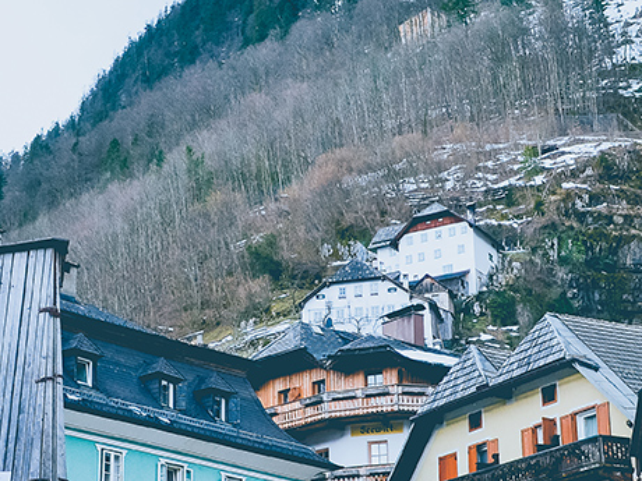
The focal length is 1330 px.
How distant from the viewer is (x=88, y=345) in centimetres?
3374

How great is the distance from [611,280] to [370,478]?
28.4 meters

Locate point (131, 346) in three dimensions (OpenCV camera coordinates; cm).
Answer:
(-510, 286, 3578)

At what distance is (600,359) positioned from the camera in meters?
39.4

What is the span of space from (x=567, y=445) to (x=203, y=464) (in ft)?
33.9

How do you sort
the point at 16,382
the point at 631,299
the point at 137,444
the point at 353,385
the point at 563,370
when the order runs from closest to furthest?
the point at 16,382
the point at 137,444
the point at 563,370
the point at 353,385
the point at 631,299

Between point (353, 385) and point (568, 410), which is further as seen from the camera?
point (353, 385)

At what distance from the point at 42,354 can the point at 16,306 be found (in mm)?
893

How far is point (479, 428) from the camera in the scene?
1715 inches

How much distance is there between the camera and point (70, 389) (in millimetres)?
32267

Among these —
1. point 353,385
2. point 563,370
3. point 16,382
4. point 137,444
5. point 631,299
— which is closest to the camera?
point 16,382

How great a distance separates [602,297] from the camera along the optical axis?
74.4 meters

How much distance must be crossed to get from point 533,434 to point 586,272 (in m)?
35.9

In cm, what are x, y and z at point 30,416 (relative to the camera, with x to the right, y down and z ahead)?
(-320, 193, 1453)

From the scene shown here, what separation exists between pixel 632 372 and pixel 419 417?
836cm

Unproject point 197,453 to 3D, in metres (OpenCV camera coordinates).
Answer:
(-3.33, 5.75, 35.62)

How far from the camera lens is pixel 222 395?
37.1 metres

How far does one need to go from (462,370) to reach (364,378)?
896 cm

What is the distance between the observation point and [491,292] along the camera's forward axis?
258 ft

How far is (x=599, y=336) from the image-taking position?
4186cm

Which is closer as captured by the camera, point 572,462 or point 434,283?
point 572,462

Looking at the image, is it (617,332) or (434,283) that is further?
(434,283)

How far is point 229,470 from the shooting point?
36.7m
